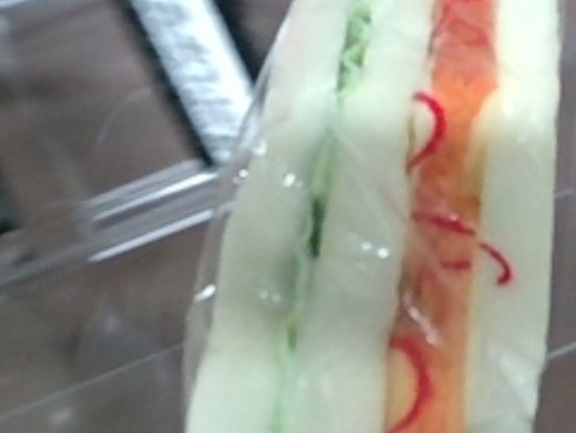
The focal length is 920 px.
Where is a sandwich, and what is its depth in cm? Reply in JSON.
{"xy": [376, 324], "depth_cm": 11.3}
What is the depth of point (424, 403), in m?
0.110
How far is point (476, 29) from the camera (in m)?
0.132
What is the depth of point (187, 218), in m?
0.388
